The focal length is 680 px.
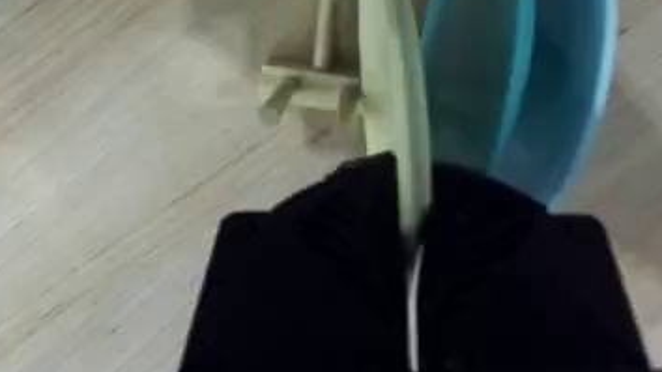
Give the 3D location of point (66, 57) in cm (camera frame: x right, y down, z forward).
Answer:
(-11.6, -5.7, 31.1)

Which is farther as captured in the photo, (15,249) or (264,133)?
(15,249)

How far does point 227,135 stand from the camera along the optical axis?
0.319m

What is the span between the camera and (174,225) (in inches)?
13.26

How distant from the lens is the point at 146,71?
311 mm

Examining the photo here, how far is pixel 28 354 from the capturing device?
0.368 metres

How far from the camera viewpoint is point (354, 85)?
0.978 feet

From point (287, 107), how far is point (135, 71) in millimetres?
69

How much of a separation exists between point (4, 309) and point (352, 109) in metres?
0.200

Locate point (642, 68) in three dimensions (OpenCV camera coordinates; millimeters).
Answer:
(140, -53, 292)

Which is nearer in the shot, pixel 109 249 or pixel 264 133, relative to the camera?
pixel 264 133

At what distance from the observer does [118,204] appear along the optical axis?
0.335 m

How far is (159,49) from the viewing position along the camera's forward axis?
307 millimetres

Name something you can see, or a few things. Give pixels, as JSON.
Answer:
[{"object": "pale cream-yellow round plate", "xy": [395, 77]}]

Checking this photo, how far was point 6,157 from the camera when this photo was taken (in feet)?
1.085

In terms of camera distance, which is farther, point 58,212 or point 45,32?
point 58,212

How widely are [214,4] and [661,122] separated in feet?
0.684

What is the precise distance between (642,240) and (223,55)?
0.710ft
